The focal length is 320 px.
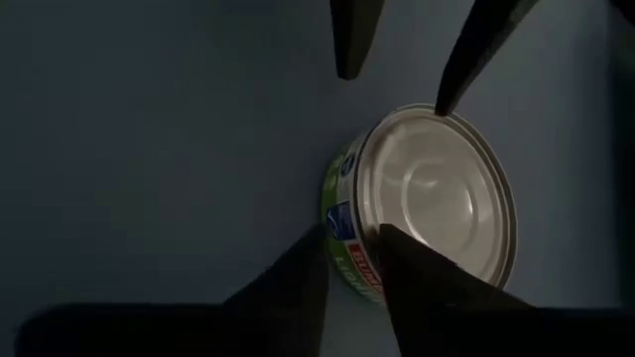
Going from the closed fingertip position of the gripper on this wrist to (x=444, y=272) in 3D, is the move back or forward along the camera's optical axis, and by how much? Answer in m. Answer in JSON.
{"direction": "back", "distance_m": 0.040}

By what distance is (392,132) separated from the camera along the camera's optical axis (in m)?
0.118

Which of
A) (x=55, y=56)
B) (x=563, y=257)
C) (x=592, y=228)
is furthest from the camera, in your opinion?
(x=592, y=228)

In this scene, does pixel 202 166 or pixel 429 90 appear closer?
pixel 202 166

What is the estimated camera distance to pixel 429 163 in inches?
4.96

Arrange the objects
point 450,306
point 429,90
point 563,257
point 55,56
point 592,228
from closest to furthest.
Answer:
point 450,306 → point 55,56 → point 429,90 → point 563,257 → point 592,228

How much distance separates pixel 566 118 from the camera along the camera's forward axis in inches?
10.17

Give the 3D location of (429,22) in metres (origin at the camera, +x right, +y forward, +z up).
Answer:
(0.069, 0.204, 0.101)

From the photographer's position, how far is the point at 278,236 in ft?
0.421

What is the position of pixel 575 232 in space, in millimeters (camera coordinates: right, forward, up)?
(182, 227, -37)

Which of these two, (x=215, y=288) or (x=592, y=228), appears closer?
(x=215, y=288)

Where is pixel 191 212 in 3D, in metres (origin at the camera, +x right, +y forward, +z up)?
(-0.046, 0.116, -0.011)

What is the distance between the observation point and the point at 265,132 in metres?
0.136

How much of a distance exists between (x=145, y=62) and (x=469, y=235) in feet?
0.463

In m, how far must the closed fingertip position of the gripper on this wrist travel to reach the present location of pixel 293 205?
0.034

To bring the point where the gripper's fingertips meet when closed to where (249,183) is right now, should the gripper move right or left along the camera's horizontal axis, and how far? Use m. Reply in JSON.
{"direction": "left", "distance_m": 0.039}

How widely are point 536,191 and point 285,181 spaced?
0.180 metres

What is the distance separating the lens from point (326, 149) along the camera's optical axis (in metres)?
0.148

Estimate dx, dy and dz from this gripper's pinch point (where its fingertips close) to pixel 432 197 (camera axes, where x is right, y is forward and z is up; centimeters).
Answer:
(3.2, 1.5, 1.2)

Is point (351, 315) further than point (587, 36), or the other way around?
point (587, 36)

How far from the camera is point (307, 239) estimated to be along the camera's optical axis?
0.090 metres

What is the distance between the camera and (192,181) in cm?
11.8

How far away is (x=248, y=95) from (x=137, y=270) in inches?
3.08

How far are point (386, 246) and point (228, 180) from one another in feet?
0.217

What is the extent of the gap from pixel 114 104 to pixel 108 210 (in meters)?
0.037

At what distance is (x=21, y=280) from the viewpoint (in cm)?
9.1
